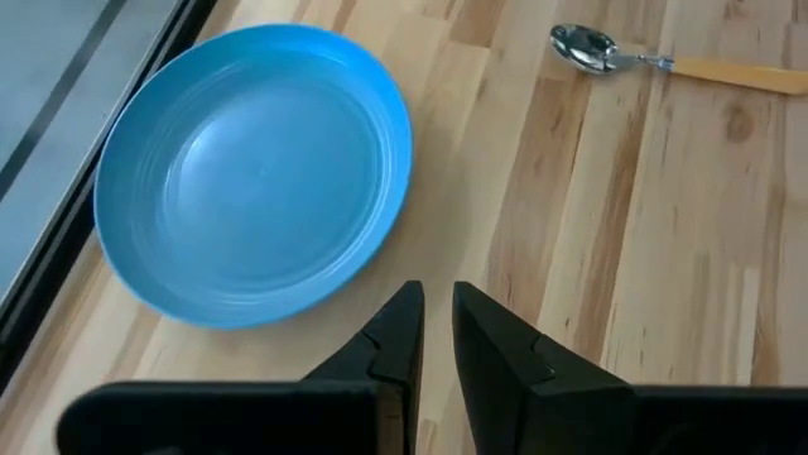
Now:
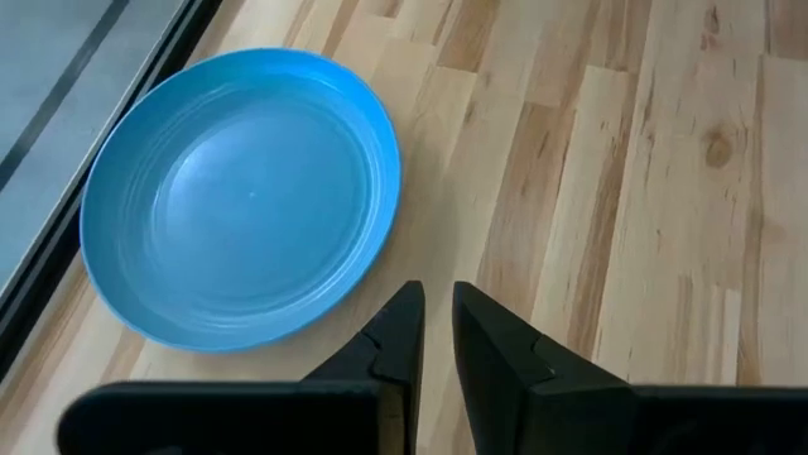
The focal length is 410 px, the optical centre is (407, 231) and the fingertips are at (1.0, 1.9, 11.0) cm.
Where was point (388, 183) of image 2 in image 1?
[399, 160]
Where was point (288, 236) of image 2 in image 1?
[298, 216]
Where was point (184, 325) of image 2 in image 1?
[198, 302]
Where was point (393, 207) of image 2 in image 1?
[404, 184]
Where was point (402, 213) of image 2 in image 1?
[414, 191]
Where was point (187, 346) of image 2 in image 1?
[201, 323]
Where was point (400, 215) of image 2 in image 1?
[412, 192]
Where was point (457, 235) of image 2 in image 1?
[469, 213]
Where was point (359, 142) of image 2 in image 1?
[370, 119]
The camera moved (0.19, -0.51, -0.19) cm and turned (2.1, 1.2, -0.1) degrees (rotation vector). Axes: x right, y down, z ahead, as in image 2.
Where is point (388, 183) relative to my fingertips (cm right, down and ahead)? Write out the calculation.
Same point in image 1: (399, 160)
Lens distortion: small
Without the rotation = (399, 160) rotated by (-2.1, -1.2, 0.1) degrees = (391, 175)
Parallax in y = 175 - 183 = -8 px, too small to triangulate
Depth ≈ 30.9 cm
Right of the camera = (x - centre x) * depth / focal length = (388 - 407) * 30.9 / 410 = -1.4 cm
Down from the camera = (y - centre y) * depth / focal length = (183 - 231) * 30.9 / 410 = -3.6 cm
Offset = (right, down, depth) - fingertips = (-1.4, -3.6, 30.9) - (1.0, 1.9, 11.0) = (-2.4, -5.5, 19.9) cm
Between the fingers? no
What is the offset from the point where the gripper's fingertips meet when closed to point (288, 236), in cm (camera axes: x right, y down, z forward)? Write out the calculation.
Same point in image 1: (298, 216)
Lens distortion: small
Without the rotation = (298, 216) rotated by (-2.1, -1.2, 0.1) degrees = (289, 231)
Parallax in y = 231 - 236 = -5 px, too small to triangulate
Depth ≈ 31.7 cm
Right of the camera = (x - centre x) * depth / focal length = (288 - 407) * 31.7 / 410 = -9.2 cm
Down from the camera = (y - centre y) * depth / focal length = (236 - 231) * 31.7 / 410 = 0.4 cm
Offset = (right, down, depth) - fingertips = (-9.2, 0.4, 31.7) - (1.0, 1.9, 11.0) = (-10.2, -1.5, 20.7) cm
Between the fingers? no
